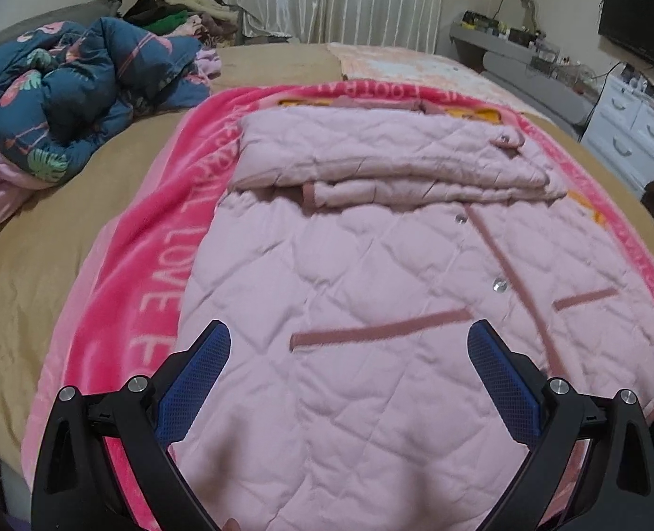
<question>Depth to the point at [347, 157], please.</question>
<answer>Close to 0.298 m.</answer>
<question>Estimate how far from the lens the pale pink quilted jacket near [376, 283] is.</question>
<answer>The depth is 0.236 m.</answer>
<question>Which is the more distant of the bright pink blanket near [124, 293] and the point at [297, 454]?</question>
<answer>The bright pink blanket near [124, 293] is more distant.</answer>
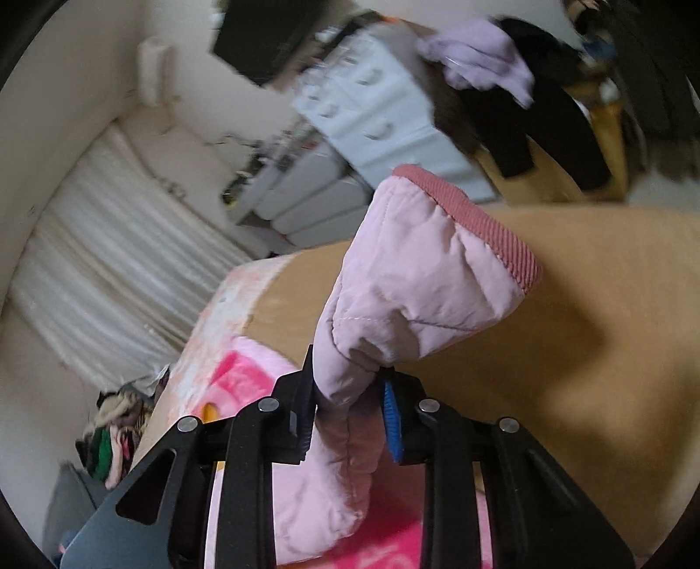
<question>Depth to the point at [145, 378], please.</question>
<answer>Close to 2.004 m.</answer>
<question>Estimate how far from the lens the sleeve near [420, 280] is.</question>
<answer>The depth is 0.077 m.</answer>
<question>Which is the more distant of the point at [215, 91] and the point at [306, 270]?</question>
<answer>The point at [215, 91] is more distant.</answer>
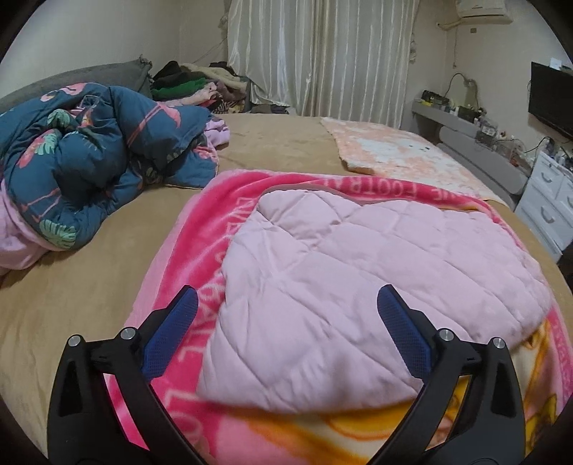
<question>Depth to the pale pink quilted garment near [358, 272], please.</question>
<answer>Close to 0.209 m.</answer>
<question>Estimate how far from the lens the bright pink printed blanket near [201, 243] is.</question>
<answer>The depth is 0.372 m.</answer>
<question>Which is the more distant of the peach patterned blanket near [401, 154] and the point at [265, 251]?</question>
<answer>The peach patterned blanket near [401, 154] is more distant.</answer>
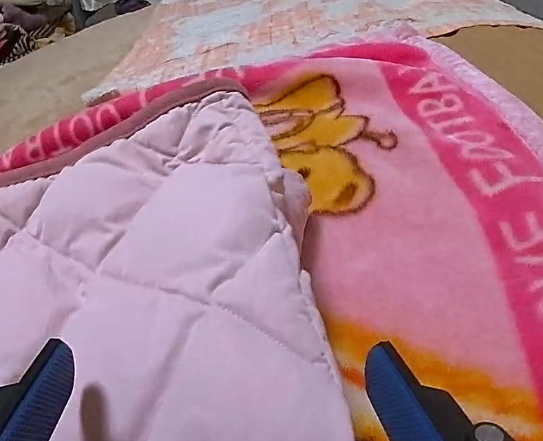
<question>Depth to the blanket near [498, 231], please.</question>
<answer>Close to 0.256 m.</answer>
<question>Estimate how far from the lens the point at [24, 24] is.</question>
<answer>The depth is 1.724 m.</answer>
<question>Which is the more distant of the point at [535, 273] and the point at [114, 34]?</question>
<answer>The point at [114, 34] is more distant.</answer>
